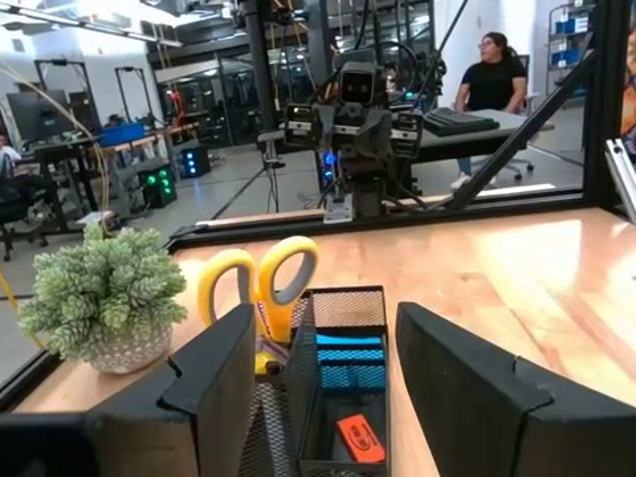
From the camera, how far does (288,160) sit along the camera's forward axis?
132.1 cm

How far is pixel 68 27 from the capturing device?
15.870ft

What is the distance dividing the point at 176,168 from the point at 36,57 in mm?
2052

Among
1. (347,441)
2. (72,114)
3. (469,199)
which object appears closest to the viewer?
(347,441)

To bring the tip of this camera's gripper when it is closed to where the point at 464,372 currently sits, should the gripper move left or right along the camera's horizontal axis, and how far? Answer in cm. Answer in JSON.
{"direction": "right", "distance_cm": 2.4}

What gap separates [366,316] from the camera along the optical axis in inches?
17.57

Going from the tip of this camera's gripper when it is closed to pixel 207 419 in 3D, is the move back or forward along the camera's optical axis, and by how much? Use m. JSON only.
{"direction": "back", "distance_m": 0.047}

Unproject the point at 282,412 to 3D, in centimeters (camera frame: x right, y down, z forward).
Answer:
(-2.0, 9.9, 24.2)

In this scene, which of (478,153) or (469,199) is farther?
(478,153)

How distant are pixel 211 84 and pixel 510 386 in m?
5.80

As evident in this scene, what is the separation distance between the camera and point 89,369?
439 mm

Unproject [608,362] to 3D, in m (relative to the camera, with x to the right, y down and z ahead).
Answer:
(0.236, 0.101, 0.366)

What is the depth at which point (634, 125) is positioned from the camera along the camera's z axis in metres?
3.51

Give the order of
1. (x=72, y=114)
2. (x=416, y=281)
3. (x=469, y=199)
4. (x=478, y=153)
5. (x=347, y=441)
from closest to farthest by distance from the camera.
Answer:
(x=347, y=441) < (x=416, y=281) < (x=469, y=199) < (x=478, y=153) < (x=72, y=114)

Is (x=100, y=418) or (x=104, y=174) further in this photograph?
(x=104, y=174)

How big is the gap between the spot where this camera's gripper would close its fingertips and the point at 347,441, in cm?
22.8

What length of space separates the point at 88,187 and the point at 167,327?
4756mm

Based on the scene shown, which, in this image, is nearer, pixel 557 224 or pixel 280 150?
pixel 557 224

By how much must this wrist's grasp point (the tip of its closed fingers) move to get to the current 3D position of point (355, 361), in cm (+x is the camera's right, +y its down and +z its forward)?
(3.1, 8.8, 27.2)

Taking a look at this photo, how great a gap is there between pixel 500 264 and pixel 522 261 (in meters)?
0.03

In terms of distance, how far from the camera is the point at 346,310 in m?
0.45

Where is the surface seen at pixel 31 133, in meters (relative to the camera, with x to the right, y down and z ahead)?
(-2.797, -1.029, 3.945)

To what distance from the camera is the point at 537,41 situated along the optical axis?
499.1 centimetres

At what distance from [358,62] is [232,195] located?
14.631 ft

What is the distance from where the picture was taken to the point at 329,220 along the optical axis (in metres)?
0.78

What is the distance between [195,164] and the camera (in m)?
5.51

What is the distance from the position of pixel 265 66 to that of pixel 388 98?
2.477 ft
